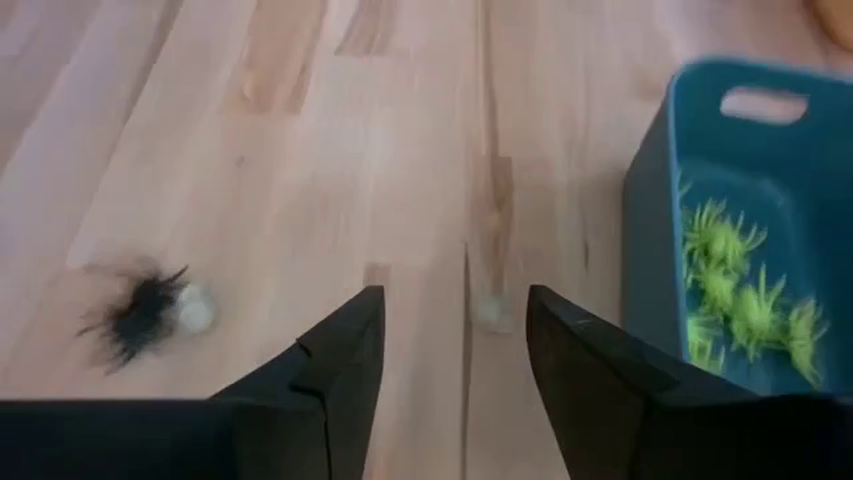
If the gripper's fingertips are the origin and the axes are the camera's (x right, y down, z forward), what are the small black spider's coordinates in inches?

(-4.9, 0.7, 2.4)

